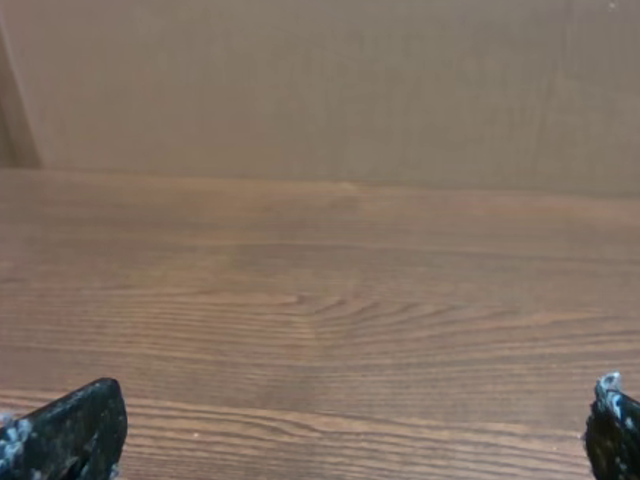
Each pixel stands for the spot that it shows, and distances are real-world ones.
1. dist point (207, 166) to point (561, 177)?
46.6 centimetres
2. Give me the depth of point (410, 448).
27.9 centimetres
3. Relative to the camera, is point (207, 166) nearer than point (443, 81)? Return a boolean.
false
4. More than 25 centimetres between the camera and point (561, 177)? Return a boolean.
true
